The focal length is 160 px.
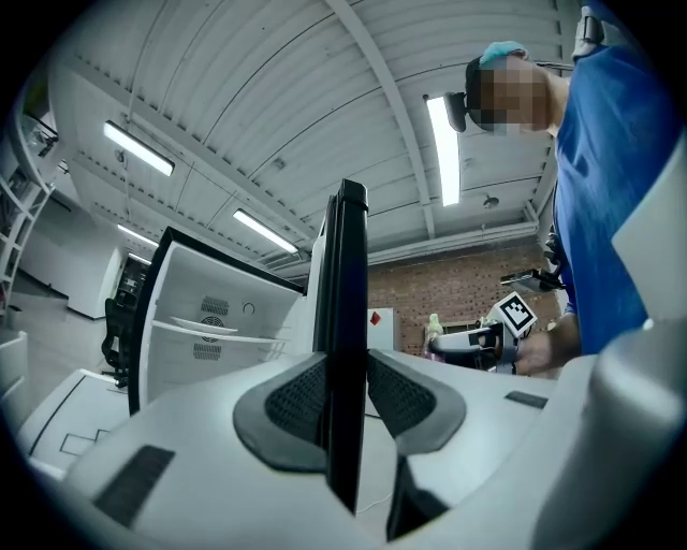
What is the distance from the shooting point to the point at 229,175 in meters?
1.587

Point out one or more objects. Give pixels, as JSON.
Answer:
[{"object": "fridge door", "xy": [347, 301]}]

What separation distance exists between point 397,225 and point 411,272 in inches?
35.25

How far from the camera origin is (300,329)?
0.463m

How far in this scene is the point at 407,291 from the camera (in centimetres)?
276.4

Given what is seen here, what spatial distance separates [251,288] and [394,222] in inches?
101.99

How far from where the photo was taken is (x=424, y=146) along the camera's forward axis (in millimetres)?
1367

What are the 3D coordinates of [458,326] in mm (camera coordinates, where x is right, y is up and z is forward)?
(1776, -825, 2155)

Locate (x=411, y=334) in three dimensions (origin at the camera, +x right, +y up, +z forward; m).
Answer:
(1.105, -1.017, 2.471)

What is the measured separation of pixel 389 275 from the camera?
119.65 inches

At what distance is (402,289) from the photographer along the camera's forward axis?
111.10 inches

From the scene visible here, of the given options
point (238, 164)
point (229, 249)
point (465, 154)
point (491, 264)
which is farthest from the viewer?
point (229, 249)

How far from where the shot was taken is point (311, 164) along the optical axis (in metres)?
1.683

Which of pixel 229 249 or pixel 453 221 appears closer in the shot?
pixel 453 221

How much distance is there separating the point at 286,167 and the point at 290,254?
1.945m

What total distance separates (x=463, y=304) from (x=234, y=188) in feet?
12.880

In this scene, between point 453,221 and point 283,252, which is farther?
point 283,252

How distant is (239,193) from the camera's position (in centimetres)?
203.2
